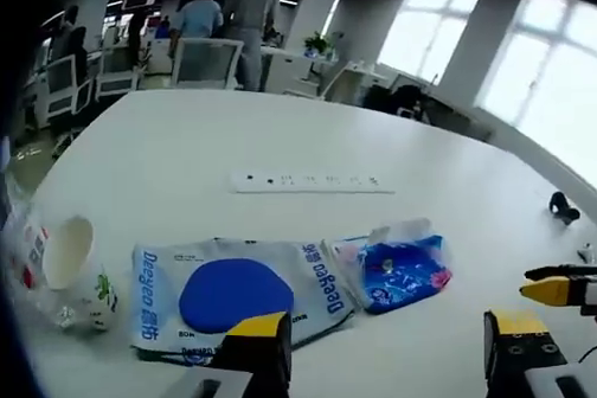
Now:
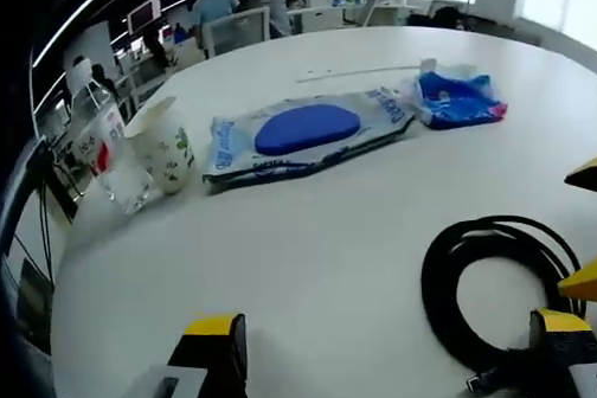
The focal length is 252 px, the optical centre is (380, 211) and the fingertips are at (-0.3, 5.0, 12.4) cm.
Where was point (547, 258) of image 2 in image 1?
out of view
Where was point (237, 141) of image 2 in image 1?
[161, 293]
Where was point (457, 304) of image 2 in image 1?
out of view
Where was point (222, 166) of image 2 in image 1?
[147, 335]
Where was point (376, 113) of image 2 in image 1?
[311, 290]
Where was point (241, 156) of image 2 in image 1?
[166, 325]
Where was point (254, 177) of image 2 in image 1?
[182, 360]
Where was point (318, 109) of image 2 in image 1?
[248, 268]
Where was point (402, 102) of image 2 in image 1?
[342, 285]
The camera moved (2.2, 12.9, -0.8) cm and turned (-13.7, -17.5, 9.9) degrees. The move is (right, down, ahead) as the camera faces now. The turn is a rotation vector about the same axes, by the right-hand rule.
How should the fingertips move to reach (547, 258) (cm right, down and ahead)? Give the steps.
Match in image 1: out of view, so can't triangulate
Depth ≈ 15.1 cm
Right of the camera ≈ 12.2 cm
Down from the camera ≈ 3.4 cm
From the fingertips = (right, down, depth) - fingertips = (12.2, 3.4, 15.1) - (-0.3, 5.0, 12.4) = (12.5, -1.6, 2.7) cm
Between the fingers? no
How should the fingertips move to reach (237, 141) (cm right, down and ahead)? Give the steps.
Match in image 1: (161, 293)
Lens distortion: too large to triangulate
Depth ≈ 22.4 cm
Right of the camera ≈ -14.8 cm
Down from the camera ≈ -7.3 cm
From the fingertips = (right, down, depth) - fingertips = (-14.8, -7.3, 22.4) - (-0.3, 5.0, 12.4) = (-14.5, -12.3, 10.0) cm
Between the fingers? no
